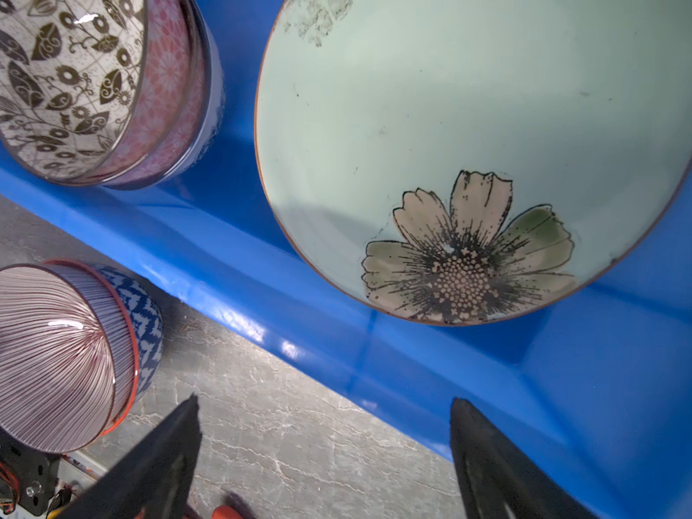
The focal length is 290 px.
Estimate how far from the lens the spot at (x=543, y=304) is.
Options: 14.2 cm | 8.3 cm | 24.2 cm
14.2 cm
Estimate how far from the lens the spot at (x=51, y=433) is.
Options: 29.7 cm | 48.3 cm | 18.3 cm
18.3 cm
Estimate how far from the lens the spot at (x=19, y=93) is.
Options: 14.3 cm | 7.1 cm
14.3 cm
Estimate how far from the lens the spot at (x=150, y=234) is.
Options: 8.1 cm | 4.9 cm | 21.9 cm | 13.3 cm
13.3 cm
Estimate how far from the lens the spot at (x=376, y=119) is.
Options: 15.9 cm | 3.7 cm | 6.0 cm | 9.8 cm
15.9 cm
